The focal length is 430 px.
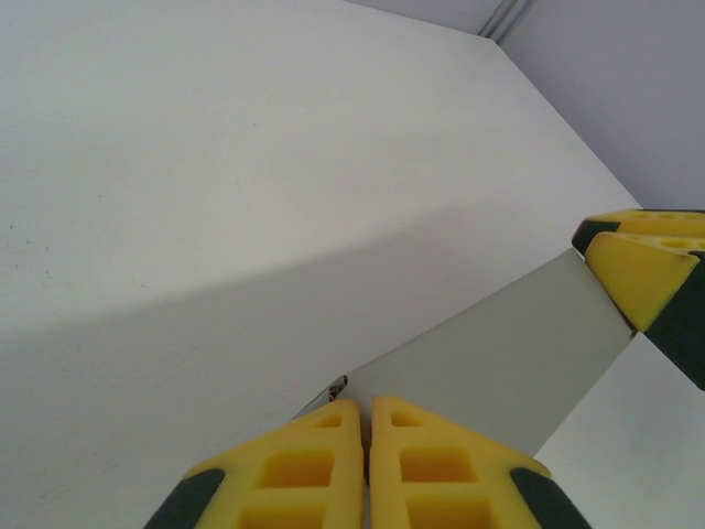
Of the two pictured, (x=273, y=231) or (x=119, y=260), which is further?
(x=273, y=231)

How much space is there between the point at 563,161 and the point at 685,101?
200 mm

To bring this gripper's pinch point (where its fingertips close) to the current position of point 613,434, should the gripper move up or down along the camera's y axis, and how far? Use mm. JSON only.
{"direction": "down", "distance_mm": 77}

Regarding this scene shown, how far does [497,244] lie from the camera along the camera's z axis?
34.4 cm

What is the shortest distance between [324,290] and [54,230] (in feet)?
0.408

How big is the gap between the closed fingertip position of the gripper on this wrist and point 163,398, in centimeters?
10.3

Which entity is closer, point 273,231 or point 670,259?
point 670,259

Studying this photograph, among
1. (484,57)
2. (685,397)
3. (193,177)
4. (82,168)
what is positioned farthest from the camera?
(484,57)

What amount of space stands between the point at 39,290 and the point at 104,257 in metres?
0.027

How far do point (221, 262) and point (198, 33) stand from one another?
0.189m

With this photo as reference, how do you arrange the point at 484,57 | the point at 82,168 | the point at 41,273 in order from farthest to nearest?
the point at 484,57 → the point at 82,168 → the point at 41,273

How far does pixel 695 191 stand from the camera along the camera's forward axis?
556 mm

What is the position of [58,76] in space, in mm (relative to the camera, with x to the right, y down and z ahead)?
(-149, -96, 219)

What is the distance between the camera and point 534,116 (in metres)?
0.557

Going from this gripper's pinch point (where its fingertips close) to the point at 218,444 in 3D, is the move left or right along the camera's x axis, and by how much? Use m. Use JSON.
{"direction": "left", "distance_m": 0.052}

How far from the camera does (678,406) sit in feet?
1.109

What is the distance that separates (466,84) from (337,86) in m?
0.213

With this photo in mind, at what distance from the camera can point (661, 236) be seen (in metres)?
0.156

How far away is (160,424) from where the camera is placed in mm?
158

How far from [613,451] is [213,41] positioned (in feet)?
1.256

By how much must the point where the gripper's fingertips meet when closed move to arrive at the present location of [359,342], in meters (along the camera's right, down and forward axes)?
(0.004, 0.006, 0.131)

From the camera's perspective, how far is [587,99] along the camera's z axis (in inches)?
25.11

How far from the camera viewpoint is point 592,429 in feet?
0.894

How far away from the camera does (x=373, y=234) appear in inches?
10.92

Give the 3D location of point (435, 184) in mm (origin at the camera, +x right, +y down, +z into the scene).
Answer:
(70, -65, 349)

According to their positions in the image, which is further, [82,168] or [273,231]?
[273,231]

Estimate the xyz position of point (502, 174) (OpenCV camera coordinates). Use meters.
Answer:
(0.149, -0.087, 0.418)
